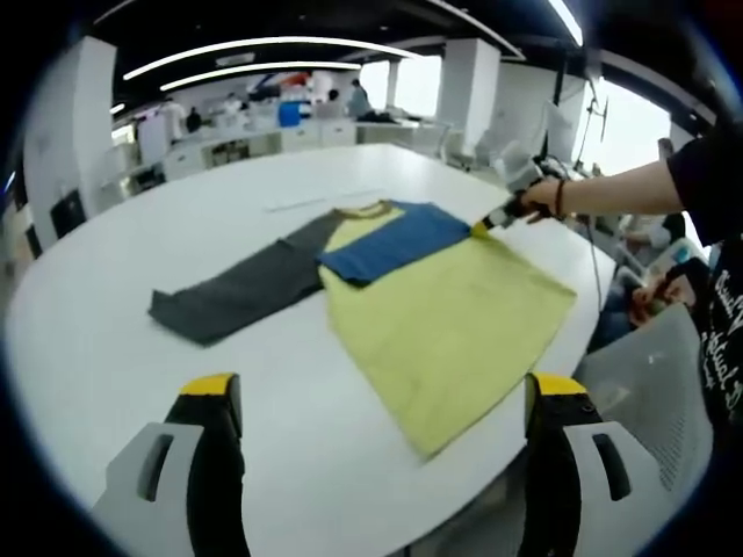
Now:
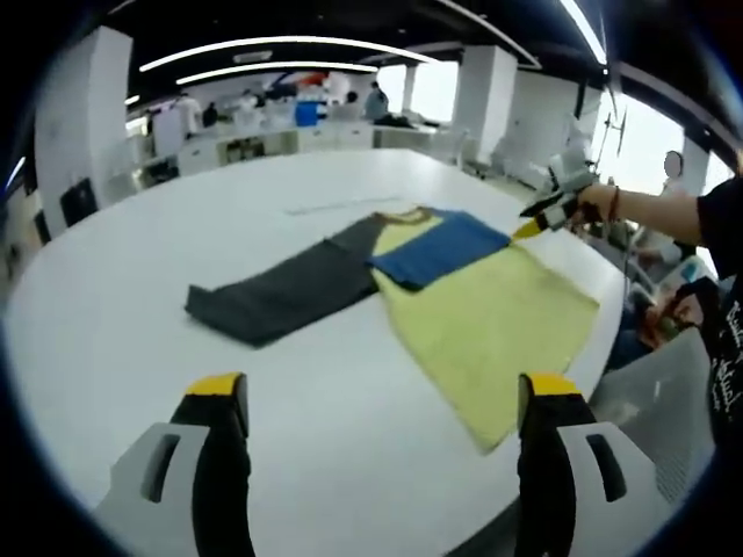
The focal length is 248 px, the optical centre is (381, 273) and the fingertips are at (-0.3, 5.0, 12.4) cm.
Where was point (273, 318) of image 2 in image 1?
[221, 318]
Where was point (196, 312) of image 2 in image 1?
[157, 316]
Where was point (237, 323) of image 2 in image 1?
[190, 324]
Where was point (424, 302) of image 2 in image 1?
[369, 298]
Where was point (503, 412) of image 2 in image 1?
[449, 416]
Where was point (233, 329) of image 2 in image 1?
[187, 330]
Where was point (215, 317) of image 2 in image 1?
[172, 319]
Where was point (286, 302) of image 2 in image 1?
[234, 302]
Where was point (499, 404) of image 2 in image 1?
[446, 407]
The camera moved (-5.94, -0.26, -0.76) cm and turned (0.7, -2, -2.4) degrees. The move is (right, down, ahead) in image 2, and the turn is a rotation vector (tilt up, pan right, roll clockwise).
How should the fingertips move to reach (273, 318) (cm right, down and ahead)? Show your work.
Match in image 1: (221, 318)
Lens distortion: too large to triangulate
Depth by eye ≈ 26.2 cm
Right of the camera ≈ -12.4 cm
Down from the camera ≈ 5.2 cm
Offset = (right, down, depth) − fingertips = (-12.4, 5.2, 26.2) − (-0.3, 5.0, 12.4) = (-12.1, 0.2, 13.8) cm
If I closed now, would that point be between the fingertips? no
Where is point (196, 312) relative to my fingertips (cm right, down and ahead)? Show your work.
Match in image 1: (157, 316)
Lens distortion: too large to triangulate
Depth by eye ≈ 23.7 cm
Right of the camera ≈ -22.4 cm
Down from the camera ≈ 4.8 cm
Offset = (right, down, depth) − fingertips = (-22.4, 4.8, 23.7) − (-0.3, 5.0, 12.4) = (-22.1, -0.2, 11.3) cm
If I closed now, would that point be between the fingertips? no
